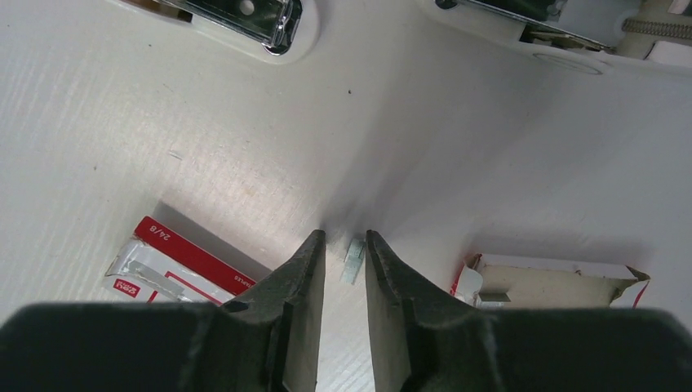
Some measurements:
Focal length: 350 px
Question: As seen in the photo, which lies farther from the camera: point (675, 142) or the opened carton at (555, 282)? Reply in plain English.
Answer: From the camera's viewpoint, the farther of point (675, 142) and the opened carton at (555, 282) is the opened carton at (555, 282).

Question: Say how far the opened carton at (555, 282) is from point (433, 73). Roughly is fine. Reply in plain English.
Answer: The vector from the opened carton at (555, 282) to point (433, 73) has a length of 0.11 metres.

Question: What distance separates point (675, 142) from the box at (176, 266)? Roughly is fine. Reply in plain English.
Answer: Point (675, 142) and the box at (176, 266) sit about 0.20 metres from each other.

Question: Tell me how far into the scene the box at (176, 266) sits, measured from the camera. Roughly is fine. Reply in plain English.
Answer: In this image, the depth of the box at (176, 266) is roughly 0.14 metres.

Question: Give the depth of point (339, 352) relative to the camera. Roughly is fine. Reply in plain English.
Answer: The depth of point (339, 352) is 0.18 metres.

